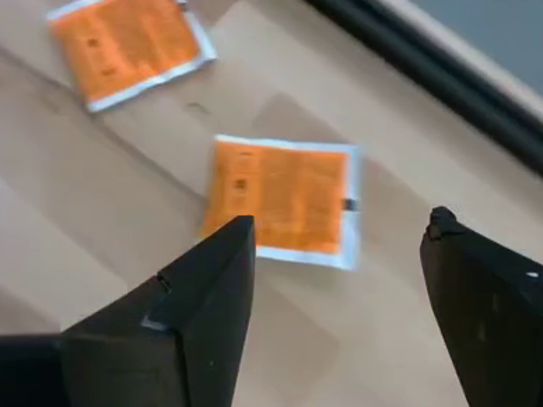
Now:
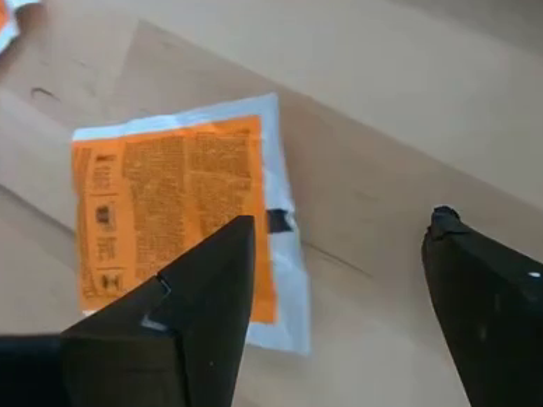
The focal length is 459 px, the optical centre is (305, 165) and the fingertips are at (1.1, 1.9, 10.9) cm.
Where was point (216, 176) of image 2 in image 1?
[316, 176]
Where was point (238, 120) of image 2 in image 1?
[333, 153]
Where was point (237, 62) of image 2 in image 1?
[333, 126]
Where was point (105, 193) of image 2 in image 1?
[244, 172]
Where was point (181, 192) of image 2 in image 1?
[294, 181]
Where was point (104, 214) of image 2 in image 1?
[241, 184]
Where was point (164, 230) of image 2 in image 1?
[280, 198]
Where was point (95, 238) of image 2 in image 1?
[231, 196]
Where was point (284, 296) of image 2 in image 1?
[344, 242]
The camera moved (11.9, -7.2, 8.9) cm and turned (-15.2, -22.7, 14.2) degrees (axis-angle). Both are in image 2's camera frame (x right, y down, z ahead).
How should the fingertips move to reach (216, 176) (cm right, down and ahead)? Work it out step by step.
Match in image 1: (316, 176)
Lens distortion: small
Corrected for the turn = (316, 176) rotated by (15.2, 22.7, -14.2) degrees = (499, 18)
Shift in x = 499 - 216 = 283 px
Pixels from centre = 499 - 305 = 194 px
Depth = (focal length * move right - pixels from centre * move ahead) / shift = (459 * 11.9 - 194 * 8.9) / 283 = (5462.1 - 1726.6) / 283 = 3735.5 / 283 = 13.2 cm
Right of the camera = (x - centre x) * depth / focal length = (216 - 305) * 13.2 / 459 = -2.6 cm
Down from the camera = (y - centre y) * depth / focal length = (176 - 165) * 13.2 / 459 = 0.3 cm
From the fingertips = (right, down, depth) - fingertips = (-2.6, 0.3, 13.2) - (1.1, 1.9, 10.9) = (-3.7, -1.6, 2.3) cm
Between the fingers? no
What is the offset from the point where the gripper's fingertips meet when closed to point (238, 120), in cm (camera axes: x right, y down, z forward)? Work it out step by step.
Match in image 1: (333, 153)
Lens distortion: small
Corrected for the turn = (333, 153) rotated by (15.2, 22.7, -14.2) degrees = (515, -15)
Shift in x = 515 - 238 = 277 px
Pixels from centre = 515 - 305 = 210 px
Depth = (focal length * move right - pixels from centre * move ahead) / shift = (459 * 11.9 - 210 * 8.9) / 277 = (5462.1 - 1869) / 277 = 3593.1 / 277 = 13.0 cm
Right of the camera = (x - centre x) * depth / focal length = (238 - 305) * 13.0 / 459 = -1.9 cm
Down from the camera = (y - centre y) * depth / focal length = (120 - 165) * 13.0 / 459 = -1.3 cm
From the fingertips = (right, down, depth) - fingertips = (-1.9, -1.3, 13.0) - (1.1, 1.9, 10.9) = (-3.0, -3.2, 2.1) cm
Between the fingers? no
